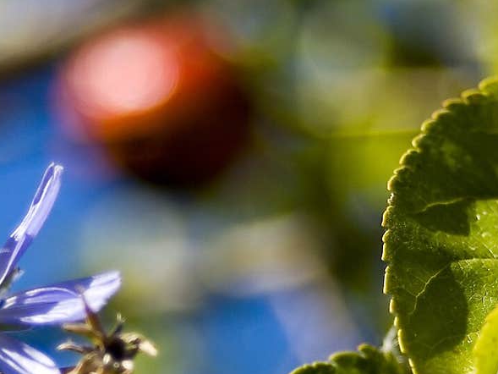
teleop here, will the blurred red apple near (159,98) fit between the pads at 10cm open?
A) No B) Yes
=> B
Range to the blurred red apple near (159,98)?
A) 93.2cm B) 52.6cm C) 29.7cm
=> B
